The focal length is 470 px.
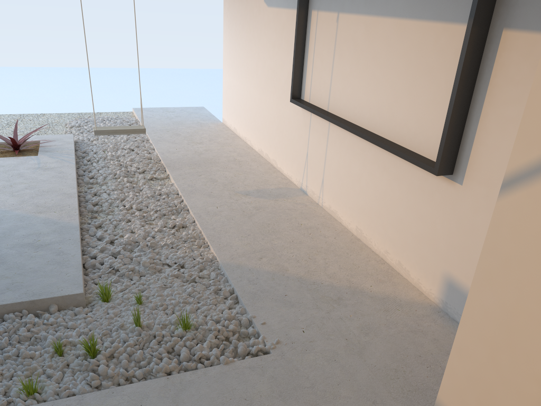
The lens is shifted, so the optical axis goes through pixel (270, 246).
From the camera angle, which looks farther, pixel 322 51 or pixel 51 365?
pixel 322 51

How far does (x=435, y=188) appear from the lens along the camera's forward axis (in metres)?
2.63

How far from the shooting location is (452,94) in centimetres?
228

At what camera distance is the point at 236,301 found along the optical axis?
8.93 ft

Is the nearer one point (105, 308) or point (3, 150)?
point (105, 308)

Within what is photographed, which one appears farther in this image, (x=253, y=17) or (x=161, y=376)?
(x=253, y=17)

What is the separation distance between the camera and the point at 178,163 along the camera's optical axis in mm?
4752

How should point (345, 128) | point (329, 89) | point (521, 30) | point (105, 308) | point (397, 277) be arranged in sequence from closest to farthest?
point (521, 30) < point (105, 308) < point (397, 277) < point (345, 128) < point (329, 89)

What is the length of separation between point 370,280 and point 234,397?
1291mm

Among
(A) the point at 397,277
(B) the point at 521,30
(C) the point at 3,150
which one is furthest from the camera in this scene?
(C) the point at 3,150

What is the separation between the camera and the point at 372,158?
10.4 feet

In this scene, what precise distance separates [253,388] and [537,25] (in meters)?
1.95

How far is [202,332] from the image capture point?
2.38 metres

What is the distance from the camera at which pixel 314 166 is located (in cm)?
399

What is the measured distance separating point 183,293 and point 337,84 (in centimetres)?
191

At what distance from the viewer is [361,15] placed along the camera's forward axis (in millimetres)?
3047

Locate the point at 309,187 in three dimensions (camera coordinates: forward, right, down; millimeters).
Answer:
(4128, 344, -528)

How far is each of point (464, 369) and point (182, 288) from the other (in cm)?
176

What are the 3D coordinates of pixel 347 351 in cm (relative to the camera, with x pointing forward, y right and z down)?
(232, 38, 52)

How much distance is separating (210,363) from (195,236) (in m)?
1.38

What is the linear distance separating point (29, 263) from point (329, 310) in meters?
1.79

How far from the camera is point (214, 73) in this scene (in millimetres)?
15268

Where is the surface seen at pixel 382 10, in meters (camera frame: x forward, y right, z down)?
(2.84, 0.68, -1.44)
